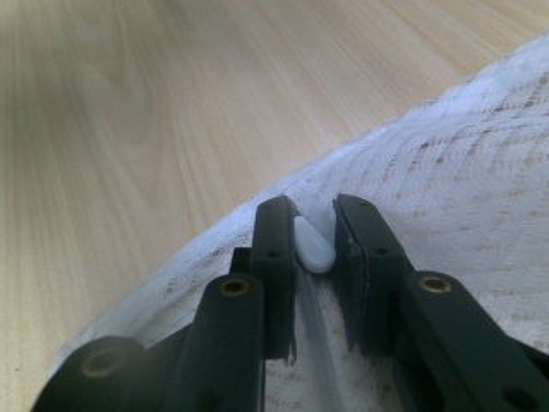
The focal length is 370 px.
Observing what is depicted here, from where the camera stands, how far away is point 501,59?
0.419 feet

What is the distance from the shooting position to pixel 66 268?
0.14 metres

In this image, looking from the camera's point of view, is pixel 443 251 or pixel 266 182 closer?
pixel 443 251

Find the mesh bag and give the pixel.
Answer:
(517, 155)

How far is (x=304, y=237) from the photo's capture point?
0.09m

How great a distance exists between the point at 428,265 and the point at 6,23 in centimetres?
28.2

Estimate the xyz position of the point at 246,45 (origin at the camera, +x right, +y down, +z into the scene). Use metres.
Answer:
(-0.013, -0.072, 0.167)

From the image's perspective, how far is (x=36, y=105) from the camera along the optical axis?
0.19 meters

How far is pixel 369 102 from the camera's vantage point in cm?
13.5

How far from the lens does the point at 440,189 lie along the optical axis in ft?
0.37

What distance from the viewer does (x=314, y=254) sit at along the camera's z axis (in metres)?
0.09

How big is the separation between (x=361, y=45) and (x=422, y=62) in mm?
26

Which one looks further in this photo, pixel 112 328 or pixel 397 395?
pixel 112 328

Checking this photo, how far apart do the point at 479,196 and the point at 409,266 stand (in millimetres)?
52

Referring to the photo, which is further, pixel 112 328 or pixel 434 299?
pixel 112 328

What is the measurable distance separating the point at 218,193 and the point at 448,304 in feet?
0.30

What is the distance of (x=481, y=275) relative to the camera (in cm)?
9.7

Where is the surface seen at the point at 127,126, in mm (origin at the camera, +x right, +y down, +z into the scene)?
(-64, -35, 162)
